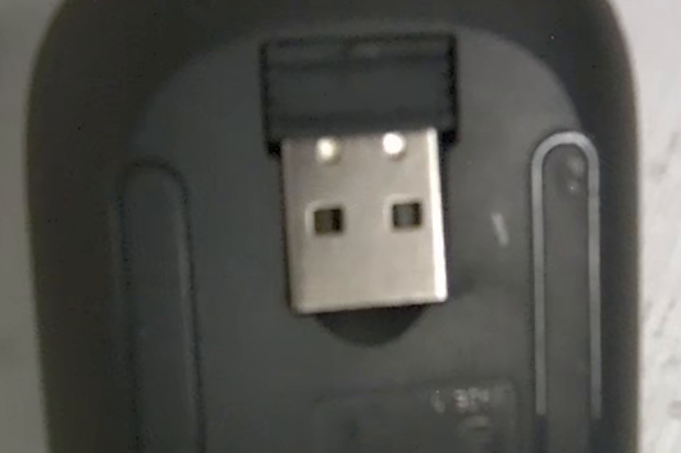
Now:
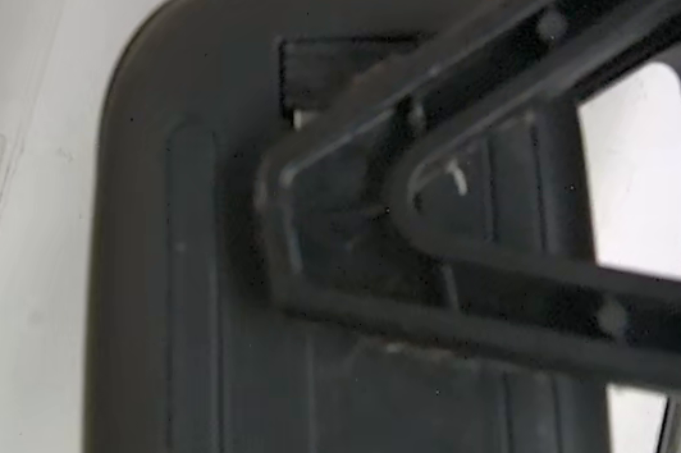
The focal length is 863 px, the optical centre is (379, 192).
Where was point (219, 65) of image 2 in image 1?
moved
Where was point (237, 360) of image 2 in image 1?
moved
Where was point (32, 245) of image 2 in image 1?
out of view
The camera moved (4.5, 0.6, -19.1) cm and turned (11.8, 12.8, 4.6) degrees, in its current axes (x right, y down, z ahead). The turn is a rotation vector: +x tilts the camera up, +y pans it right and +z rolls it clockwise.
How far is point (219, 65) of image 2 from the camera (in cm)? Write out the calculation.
In image 1: it moved, so can't triangulate
Depth ≈ 9.0 cm
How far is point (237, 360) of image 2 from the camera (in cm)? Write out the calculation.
In image 1: it moved, so can't triangulate
Depth ≈ 8.3 cm
